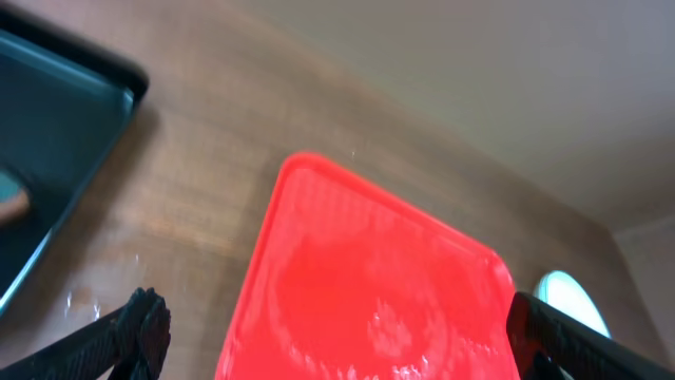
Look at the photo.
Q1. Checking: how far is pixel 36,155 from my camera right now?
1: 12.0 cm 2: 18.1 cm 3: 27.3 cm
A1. 3

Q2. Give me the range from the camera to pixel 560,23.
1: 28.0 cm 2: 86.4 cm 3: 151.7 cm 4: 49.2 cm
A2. 4

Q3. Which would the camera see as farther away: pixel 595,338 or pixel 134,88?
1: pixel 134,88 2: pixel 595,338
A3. 1

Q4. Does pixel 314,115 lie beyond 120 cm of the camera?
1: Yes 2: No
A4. 2

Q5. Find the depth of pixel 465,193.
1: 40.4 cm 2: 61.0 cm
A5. 2

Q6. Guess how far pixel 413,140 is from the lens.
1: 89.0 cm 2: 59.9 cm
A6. 2

